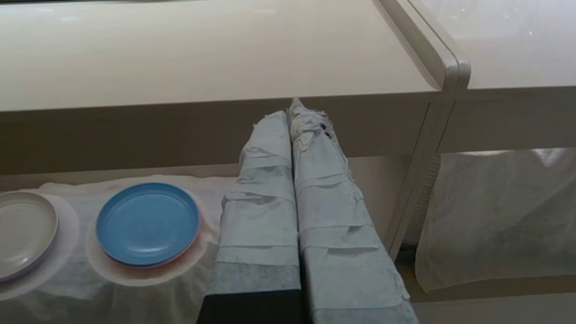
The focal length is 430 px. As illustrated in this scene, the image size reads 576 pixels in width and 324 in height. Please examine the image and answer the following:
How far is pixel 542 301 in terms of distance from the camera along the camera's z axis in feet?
2.95

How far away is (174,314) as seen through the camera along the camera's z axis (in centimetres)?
77.1

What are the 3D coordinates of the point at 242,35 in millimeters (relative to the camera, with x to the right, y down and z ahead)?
(-61, -167, 558)

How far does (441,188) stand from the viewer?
76.9 centimetres

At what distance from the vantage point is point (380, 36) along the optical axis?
56.8 cm

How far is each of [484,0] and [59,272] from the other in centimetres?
85.2

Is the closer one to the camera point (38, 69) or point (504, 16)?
point (38, 69)

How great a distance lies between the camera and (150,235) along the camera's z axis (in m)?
0.82

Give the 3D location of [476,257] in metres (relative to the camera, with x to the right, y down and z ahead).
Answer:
(0.372, 0.190, 0.892)

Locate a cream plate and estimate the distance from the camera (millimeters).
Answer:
[1,236], 789 millimeters

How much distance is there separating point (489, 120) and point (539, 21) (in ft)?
0.70

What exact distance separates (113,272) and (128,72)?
428mm

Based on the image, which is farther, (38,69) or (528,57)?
(528,57)

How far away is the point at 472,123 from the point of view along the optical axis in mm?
527

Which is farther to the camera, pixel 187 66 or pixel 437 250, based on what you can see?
pixel 437 250

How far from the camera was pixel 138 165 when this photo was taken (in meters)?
0.50

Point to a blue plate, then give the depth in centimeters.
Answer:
(147, 224), 83.4 centimeters

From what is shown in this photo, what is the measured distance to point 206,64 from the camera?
0.50 meters

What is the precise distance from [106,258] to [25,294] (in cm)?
14.5
